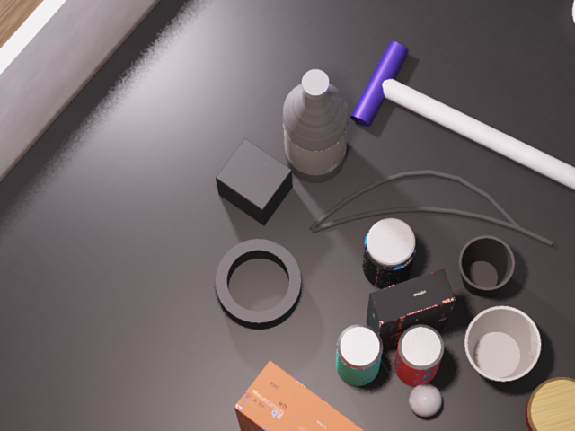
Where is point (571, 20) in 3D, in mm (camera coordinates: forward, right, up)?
(2563, 362, 249)

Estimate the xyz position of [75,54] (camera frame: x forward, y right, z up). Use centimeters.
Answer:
(253.4, -26.7, 20.3)

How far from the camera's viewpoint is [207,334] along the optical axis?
2.474m

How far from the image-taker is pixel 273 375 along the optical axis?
221.6 cm

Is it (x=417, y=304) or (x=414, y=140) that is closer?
(x=417, y=304)

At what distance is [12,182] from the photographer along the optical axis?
99.32 inches

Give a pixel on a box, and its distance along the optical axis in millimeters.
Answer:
(254,181), 2430 millimeters

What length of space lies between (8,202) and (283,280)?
1.175 ft

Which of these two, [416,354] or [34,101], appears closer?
[416,354]

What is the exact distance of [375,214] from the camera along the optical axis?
250.1cm

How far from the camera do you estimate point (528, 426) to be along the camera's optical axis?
2428 mm

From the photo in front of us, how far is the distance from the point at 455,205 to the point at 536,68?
20.7 centimetres

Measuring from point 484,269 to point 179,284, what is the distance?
1.238ft

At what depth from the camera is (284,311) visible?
243.0 cm

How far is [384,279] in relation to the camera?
2.423m

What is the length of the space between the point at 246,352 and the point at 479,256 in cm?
30.9

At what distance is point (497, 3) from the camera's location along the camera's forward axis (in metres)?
2.570
